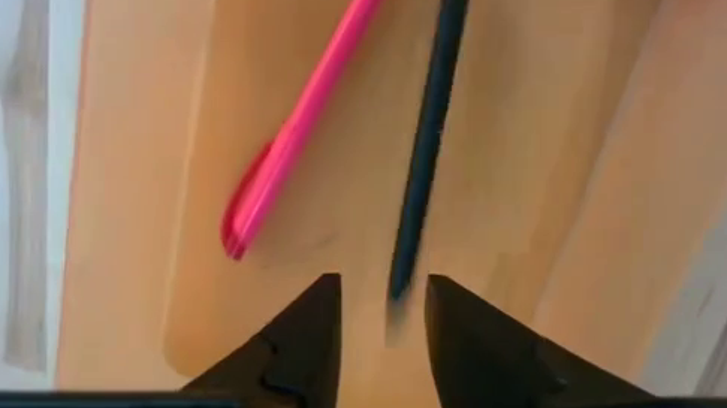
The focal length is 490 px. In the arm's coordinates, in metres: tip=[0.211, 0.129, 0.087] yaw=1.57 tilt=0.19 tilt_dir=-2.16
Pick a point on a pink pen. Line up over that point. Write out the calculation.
Pink pen: at (252, 201)
Spot straight below the gripper: (409, 202)
Error right in the picture ≈ -0.066 m
Error up in the picture ≈ 0.001 m
Picture right, in the arm's axes = (cos(yaw), sin(yaw)) = (cos(1.57), sin(1.57)) = (0.001, 1.000)
Picture up, in the arm's axes = (-sin(yaw), cos(yaw)) = (-1.000, 0.001)
Move = error right × picture right + error up × picture up = -0.066 × (0.001, 1.000) + 0.001 × (-1.000, 0.001) = (-0.001, -0.066) m
Goal = tip + move = (0.211, 0.129) + (-0.001, -0.066) = (0.210, 0.063) m
Length of the move = √((-0.001)² + (-0.066)²) = 0.066 m
Lined up already (within 0.02 m)? 0.066 ≥ 0.02, so no
